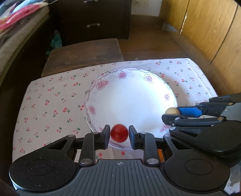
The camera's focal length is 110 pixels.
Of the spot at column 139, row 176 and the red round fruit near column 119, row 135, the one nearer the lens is the spot at column 139, row 176.
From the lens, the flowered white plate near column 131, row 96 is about 0.254 m away.
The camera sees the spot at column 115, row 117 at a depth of 0.228 m.
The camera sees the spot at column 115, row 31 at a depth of 0.761 m.
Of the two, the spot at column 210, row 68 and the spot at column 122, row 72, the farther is the spot at column 210, row 68.
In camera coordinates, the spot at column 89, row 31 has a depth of 0.706 m.
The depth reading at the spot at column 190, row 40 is 0.686 m.
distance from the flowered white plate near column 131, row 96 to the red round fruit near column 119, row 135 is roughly 0.128 m
